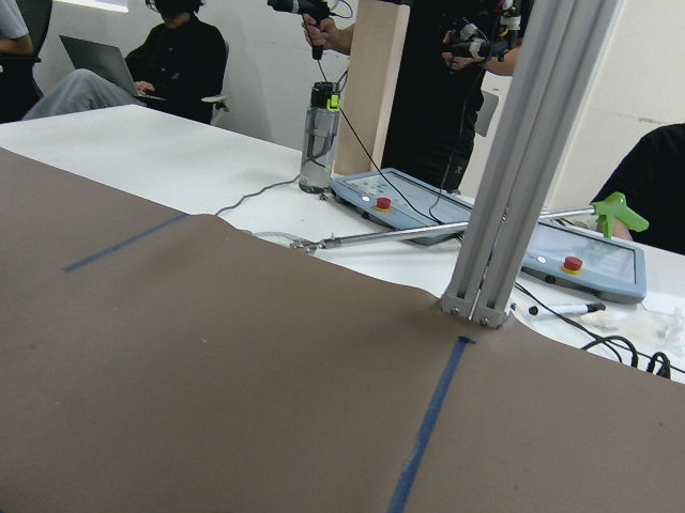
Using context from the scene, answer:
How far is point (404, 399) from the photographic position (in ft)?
1.39

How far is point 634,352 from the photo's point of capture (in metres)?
0.59

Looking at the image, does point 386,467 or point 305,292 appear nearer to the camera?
point 386,467

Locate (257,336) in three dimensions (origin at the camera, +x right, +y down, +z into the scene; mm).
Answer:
(-82, 77, 469)

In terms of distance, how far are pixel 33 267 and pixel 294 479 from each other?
36.9 cm

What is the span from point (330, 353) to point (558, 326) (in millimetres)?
439

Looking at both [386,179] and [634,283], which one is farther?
[386,179]

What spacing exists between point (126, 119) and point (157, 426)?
1250mm

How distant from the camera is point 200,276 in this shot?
0.55 metres

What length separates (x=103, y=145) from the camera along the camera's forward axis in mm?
1172

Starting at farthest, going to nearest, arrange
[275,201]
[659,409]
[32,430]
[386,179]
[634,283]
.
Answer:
[386,179], [275,201], [634,283], [659,409], [32,430]

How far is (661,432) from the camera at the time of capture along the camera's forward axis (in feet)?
1.41

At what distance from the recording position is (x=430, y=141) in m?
1.45

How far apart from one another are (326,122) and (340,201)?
0.548 ft

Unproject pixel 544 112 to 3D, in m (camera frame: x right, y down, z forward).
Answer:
(0.172, -0.122, 0.425)

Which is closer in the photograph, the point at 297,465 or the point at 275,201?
the point at 297,465

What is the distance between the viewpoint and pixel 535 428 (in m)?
0.41

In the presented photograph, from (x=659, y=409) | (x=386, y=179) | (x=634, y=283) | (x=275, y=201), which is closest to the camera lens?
(x=659, y=409)

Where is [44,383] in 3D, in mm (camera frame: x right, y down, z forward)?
(-232, 100, 382)

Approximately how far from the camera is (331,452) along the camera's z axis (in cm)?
36.3

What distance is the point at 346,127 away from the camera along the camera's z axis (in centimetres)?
117.9

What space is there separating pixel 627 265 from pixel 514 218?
22.64 inches

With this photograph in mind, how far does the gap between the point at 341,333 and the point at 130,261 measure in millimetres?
255
